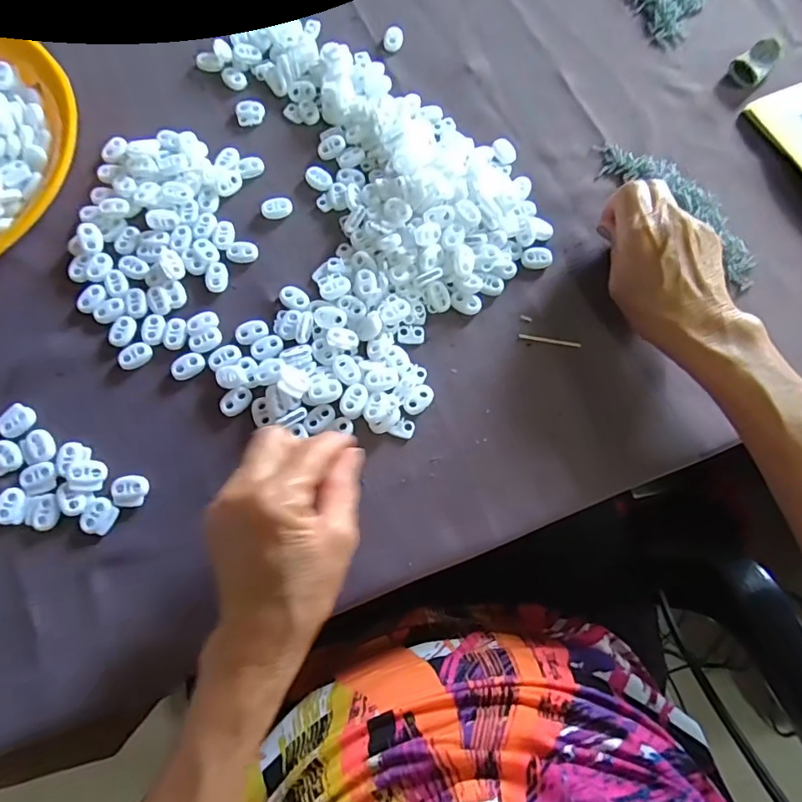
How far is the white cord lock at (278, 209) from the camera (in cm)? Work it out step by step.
Edges: (260, 209), (293, 209)
Physical size ≈ 2.4 cm
Apparent size = 293 - 260 = 33 px
Focal length ≈ 530 px
Depth = focal length * physical size / apparent size = 530 * 2.4 / 33 = 38.5 cm
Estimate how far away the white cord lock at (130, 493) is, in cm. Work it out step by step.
Edges: (110, 491), (149, 491)
Physical size ≈ 2.5 cm
Apparent size = 149 - 110 = 39 px
Depth = focal length * physical size / apparent size = 530 * 2.5 / 39 = 34.0 cm
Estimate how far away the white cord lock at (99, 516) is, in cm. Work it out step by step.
Edges: (109, 499), (86, 534)
Physical size ≈ 2.6 cm
Apparent size = sqrt((109 - 86)^2 + (534 - 499)^2) = 42 px
Depth = focal length * physical size / apparent size = 530 * 2.6 / 42 = 32.8 cm
